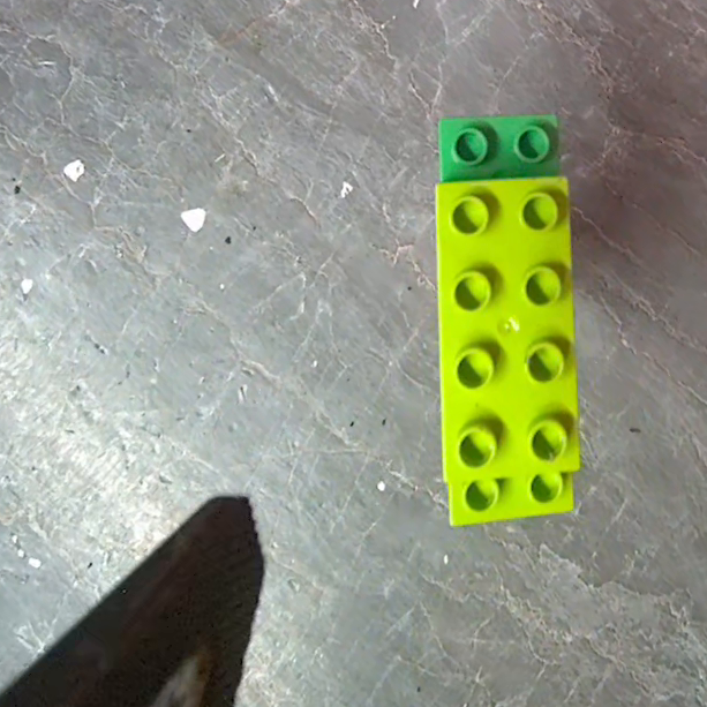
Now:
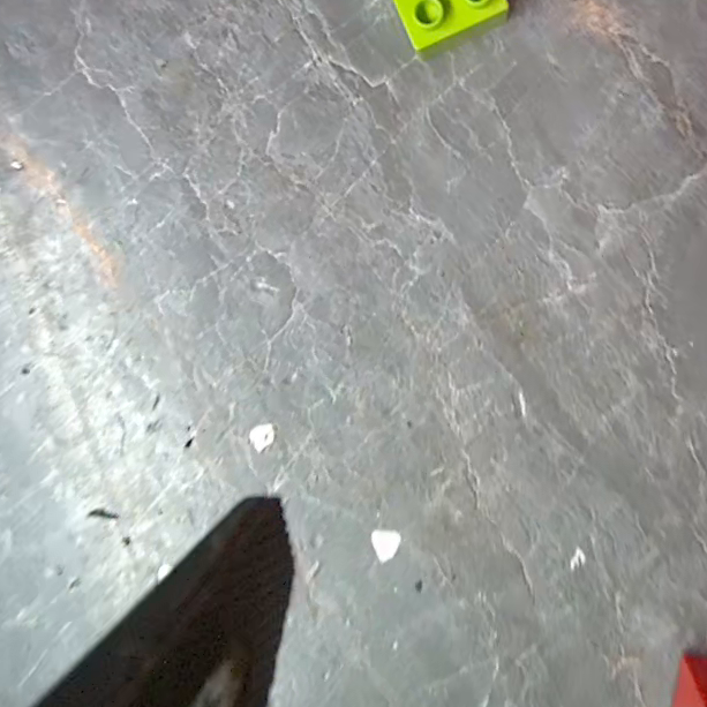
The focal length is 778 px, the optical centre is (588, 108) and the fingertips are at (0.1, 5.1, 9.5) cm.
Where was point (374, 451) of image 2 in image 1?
[165, 157]
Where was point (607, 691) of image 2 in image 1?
[392, 273]
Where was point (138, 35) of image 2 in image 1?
out of view
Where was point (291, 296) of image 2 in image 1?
[67, 65]
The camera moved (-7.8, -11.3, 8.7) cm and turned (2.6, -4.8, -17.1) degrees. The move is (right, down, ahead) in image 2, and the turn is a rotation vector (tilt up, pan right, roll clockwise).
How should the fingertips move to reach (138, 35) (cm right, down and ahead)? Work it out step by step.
Match in image 1: out of view, so can't triangulate
Depth by eye ≈ 24.3 cm
Right of the camera ≈ -14.1 cm
Down from the camera ≈ -2.1 cm
Offset = (right, down, depth) - fingertips = (-14.1, -2.1, 24.3) - (0.1, 5.1, 9.5) = (-14.2, -7.2, 14.8) cm
If I closed now, would that point be between the fingertips? no
